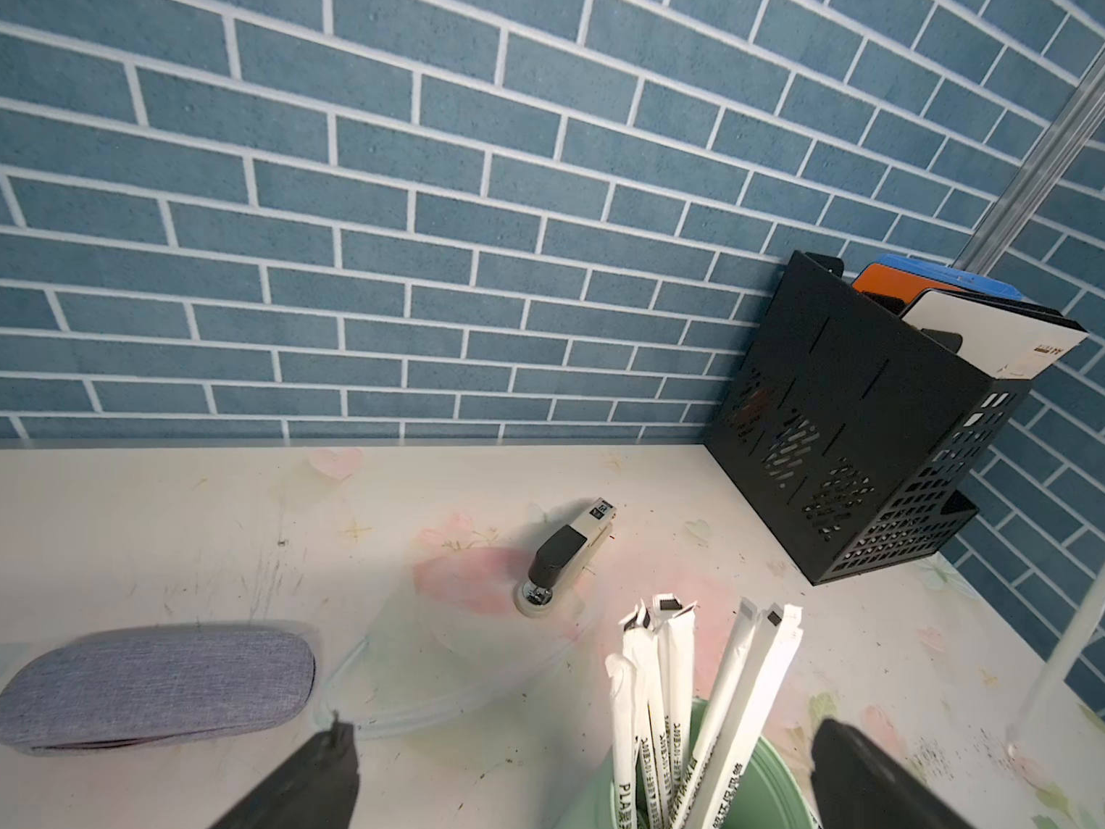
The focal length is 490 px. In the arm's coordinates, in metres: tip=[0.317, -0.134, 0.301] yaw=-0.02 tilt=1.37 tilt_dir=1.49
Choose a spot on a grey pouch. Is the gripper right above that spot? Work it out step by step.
Grey pouch: at (170, 685)
Where the gripper would land: below the image
Offset right in the image ≈ -0.195 m
Offset up in the image ≈ 0.114 m
Image right, in the arm's axes = (cos(yaw), sin(yaw)) = (cos(-0.02), sin(-0.02)) = (1.000, -0.020)
Image up, in the arm's axes = (-sin(yaw), cos(yaw)) = (0.020, 1.000)
Move = offset right × image right + offset up × image up = -0.195 × (1.000, -0.020) + 0.114 × (0.020, 1.000) = (-0.193, 0.118) m
New position = tip + move = (0.317, -0.134) + (-0.193, 0.118) = (0.124, -0.016) m
Length of the move = √((-0.193)² + 0.118²) = 0.226 m
Lined up (within 0.02 m)? 0.226 ≥ 0.02, so no
